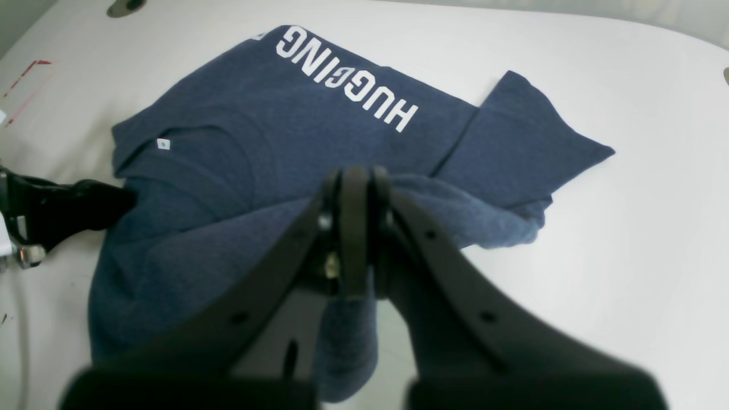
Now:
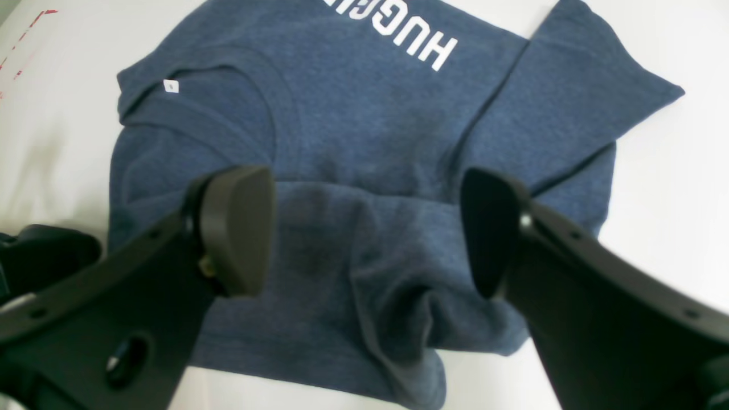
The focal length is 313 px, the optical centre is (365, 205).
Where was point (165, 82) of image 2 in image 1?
[158, 140]
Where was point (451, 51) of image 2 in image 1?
[413, 116]
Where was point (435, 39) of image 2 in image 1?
[399, 105]
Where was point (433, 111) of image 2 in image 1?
[396, 167]
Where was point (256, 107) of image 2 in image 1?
[238, 162]
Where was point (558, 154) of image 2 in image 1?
[504, 206]
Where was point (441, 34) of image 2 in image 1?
[404, 101]
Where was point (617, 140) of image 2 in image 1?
[552, 194]
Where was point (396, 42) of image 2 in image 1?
[365, 107]
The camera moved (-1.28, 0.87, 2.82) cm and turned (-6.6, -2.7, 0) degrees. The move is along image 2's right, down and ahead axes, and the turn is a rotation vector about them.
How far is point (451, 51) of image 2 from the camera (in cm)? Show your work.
Match in image 1: (413, 116)
Lens distortion: small
With the camera's turn undone = (413, 116) rotated by (6.6, 2.7, 0) degrees = (431, 75)
Parallax in y = 75 - 51 = 24 px
Pixels from centre = 75 - 205 = -130 px
Depth = (focal length * move down - pixels from centre * move ahead) / parallax = (313 * 0.87 - (-130) * 2.82) / 24 = (272.31 - (-366.6)) / 24 = 638.91 / 24 = 26.6 cm
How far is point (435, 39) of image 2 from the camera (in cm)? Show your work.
Match in image 1: (399, 105)
Lens distortion: small
With the camera's turn undone = (399, 105) rotated by (6.6, 2.7, 0) degrees = (416, 63)
Parallax in y = 63 - 39 = 24 px
Pixels from centre = 63 - 205 = -142 px
Depth = (focal length * move down - pixels from centre * move ahead) / parallax = (313 * 0.87 - (-142) * 2.82) / 24 = (272.31 - (-400.44)) / 24 = 672.75 / 24 = 28.0 cm
